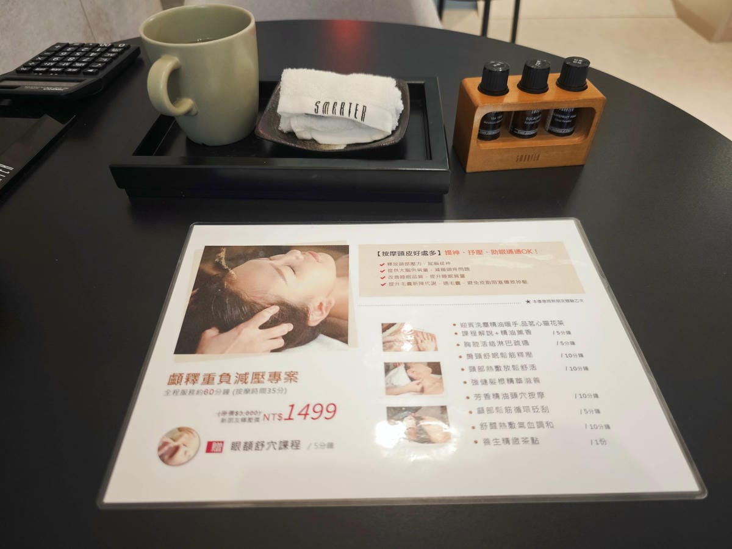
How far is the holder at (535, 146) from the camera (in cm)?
42.3
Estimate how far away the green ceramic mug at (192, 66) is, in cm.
41.6
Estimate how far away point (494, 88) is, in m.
0.394
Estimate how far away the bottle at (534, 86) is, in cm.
41.0
